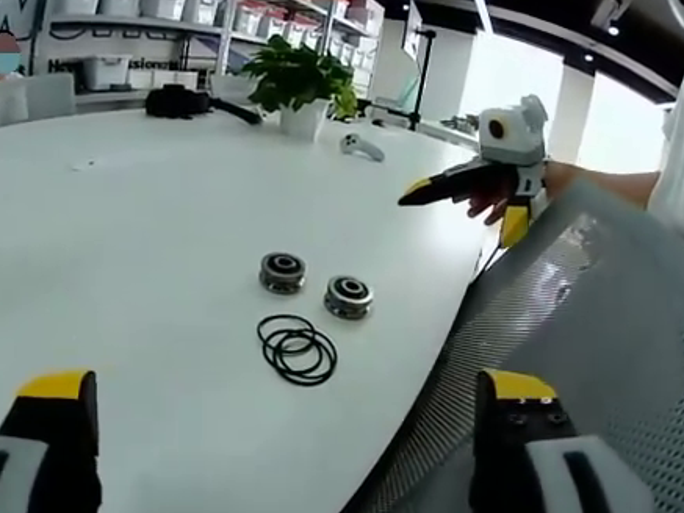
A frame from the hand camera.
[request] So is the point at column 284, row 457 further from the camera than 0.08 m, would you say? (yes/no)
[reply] yes
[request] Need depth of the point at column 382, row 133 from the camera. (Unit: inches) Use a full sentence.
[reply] The point at column 382, row 133 sits 57.0 in from the camera.
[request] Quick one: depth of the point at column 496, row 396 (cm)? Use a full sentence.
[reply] The distance between the lens and the point at column 496, row 396 is 9.1 cm.
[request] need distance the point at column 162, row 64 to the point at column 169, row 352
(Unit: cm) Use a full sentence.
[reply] In the real scene, the point at column 162, row 64 and the point at column 169, row 352 are separated by 308.6 cm, point to point.
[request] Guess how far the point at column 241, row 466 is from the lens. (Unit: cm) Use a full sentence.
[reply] Measured from the camera, the point at column 241, row 466 is 15.2 cm away.
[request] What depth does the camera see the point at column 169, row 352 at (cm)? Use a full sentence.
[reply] The camera sees the point at column 169, row 352 at a depth of 20.2 cm.
